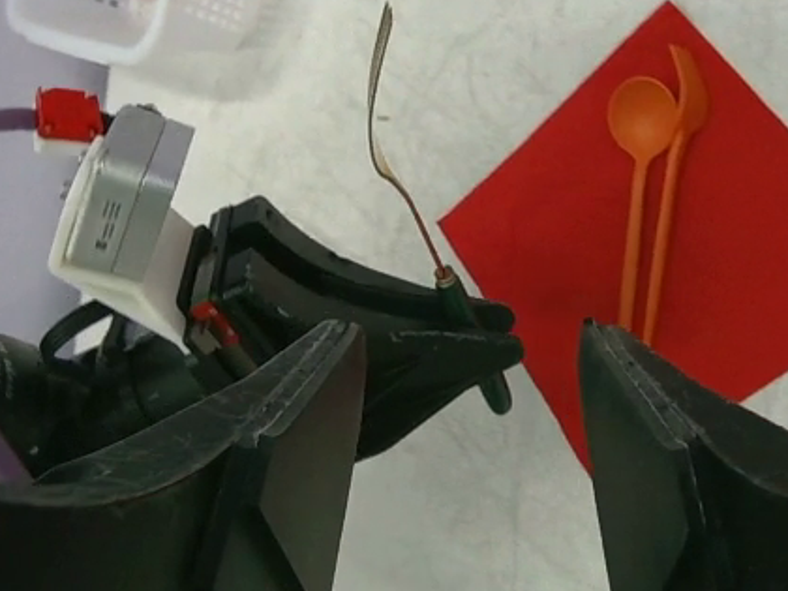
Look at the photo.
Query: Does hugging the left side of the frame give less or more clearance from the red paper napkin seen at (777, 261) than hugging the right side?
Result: more
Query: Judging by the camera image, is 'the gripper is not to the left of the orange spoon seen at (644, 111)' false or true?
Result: false
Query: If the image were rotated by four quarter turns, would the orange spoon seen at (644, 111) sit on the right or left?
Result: right
